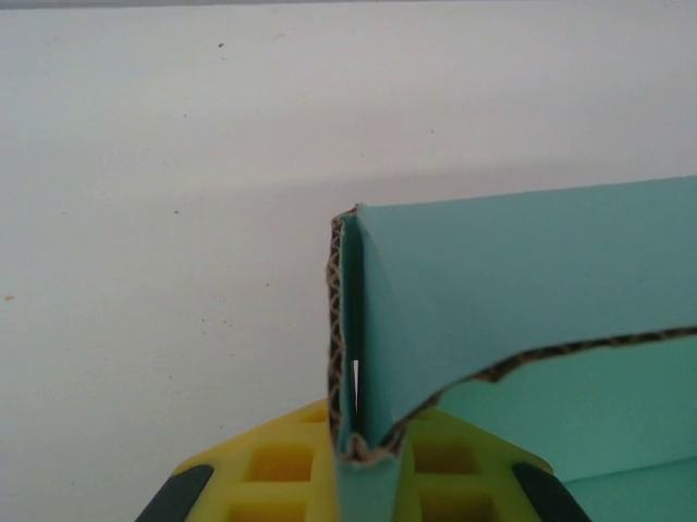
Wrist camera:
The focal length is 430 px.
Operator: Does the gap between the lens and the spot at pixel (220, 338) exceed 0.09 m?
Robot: Yes
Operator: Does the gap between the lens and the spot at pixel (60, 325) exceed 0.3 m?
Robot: No
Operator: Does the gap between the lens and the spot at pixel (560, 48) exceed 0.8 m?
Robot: No
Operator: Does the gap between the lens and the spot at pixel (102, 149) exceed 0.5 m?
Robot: No
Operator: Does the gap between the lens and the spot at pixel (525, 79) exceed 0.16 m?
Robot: Yes
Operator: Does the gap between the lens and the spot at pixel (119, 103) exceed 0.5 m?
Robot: No
